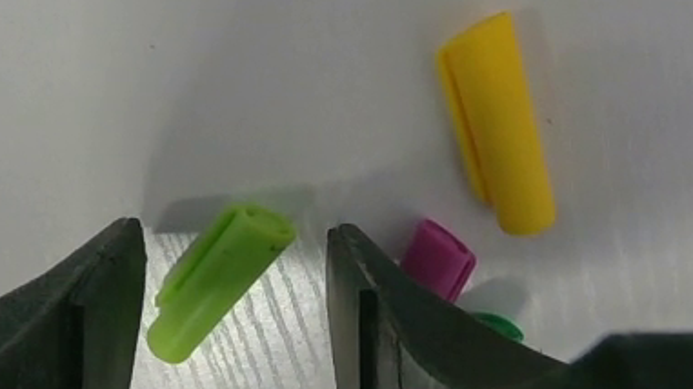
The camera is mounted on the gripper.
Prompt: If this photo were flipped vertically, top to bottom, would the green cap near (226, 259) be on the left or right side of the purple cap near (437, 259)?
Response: left

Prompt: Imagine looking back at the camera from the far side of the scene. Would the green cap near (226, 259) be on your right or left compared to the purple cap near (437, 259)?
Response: right

